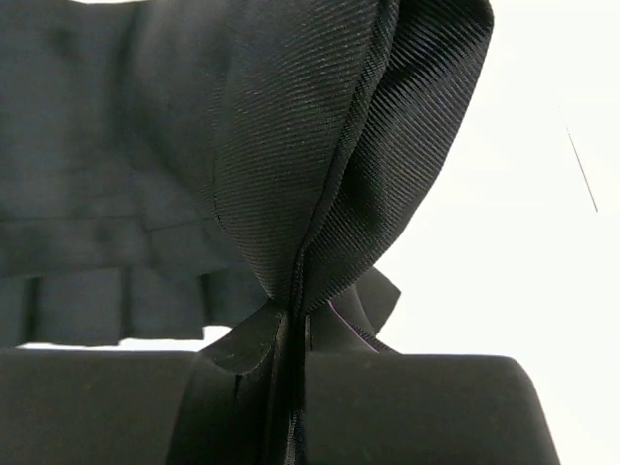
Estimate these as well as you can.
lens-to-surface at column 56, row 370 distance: 1.3 in
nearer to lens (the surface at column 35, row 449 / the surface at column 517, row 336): the surface at column 35, row 449
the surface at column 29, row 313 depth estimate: 10.4 in
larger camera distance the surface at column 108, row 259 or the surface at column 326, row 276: the surface at column 108, row 259
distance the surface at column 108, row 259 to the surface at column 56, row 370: 10.7 in
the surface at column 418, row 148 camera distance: 3.7 in
